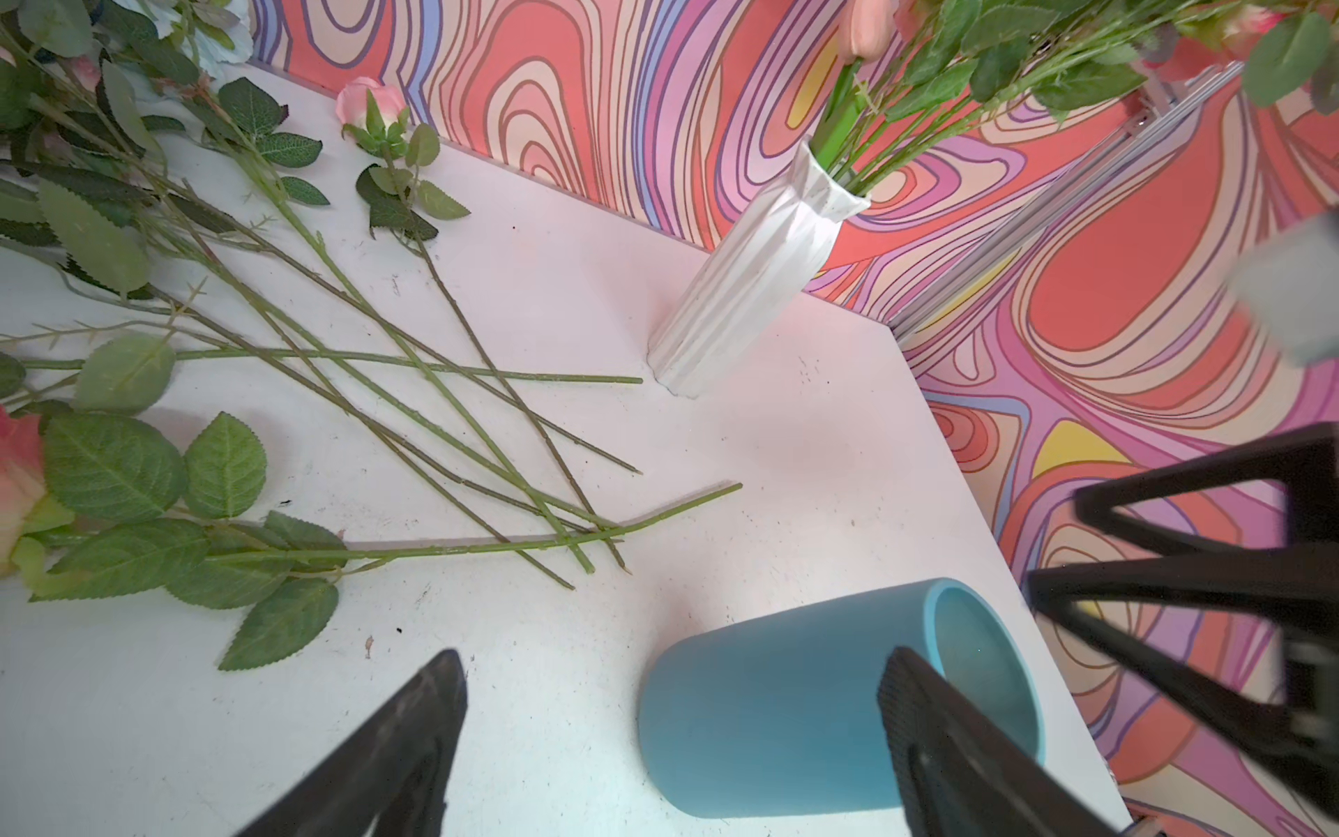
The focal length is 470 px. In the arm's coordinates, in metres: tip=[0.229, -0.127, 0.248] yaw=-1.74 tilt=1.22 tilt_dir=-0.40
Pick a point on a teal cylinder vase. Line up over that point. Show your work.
Teal cylinder vase: pixel (760, 725)
Going straight down, the gripper lands at: (438, 763)
Offset right in the picture ~ 0.124 m
Offset up in the picture ~ 0.012 m
Picture right, in the arm's axes = (cos(yaw), sin(yaw)) = (cos(-1.74), sin(-1.74)) = (-0.168, -0.986)
Picture up, in the arm's axes = (-sin(yaw), cos(yaw)) = (0.986, -0.168)
Move = offset right * picture right + offset up * picture up = 0.124 * (-0.168, -0.986) + 0.012 * (0.986, -0.168) = (-0.009, -0.124) m
Target = tip + move = (0.229, -0.127) + (-0.009, -0.124) = (0.220, -0.251) m
Distance to move = sqrt((-0.009)**2 + (-0.124)**2) = 0.124 m
Already lined up (within 0.02 m)? 0.124 >= 0.02, so no
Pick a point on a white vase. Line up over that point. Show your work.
White vase: pixel (774, 251)
Going straight down, the gripper lands at: (438, 763)
Offset right in the picture ~ 0.126 m
Offset up in the picture ~ 0.303 m
Picture right, in the arm's axes = (cos(yaw), sin(yaw)) = (cos(-1.74), sin(-1.74)) = (-0.168, -0.986)
Picture up, in the arm's axes = (-sin(yaw), cos(yaw)) = (0.986, -0.168)
Move = offset right * picture right + offset up * picture up = 0.126 * (-0.168, -0.986) + 0.303 * (0.986, -0.168) = (0.278, -0.175) m
Target = tip + move = (0.229, -0.127) + (0.278, -0.175) = (0.507, -0.302) m
Distance to move = sqrt(0.278**2 + (-0.175)**2) = 0.328 m
Already lined up (within 0.02 m)? 0.328 >= 0.02, so no
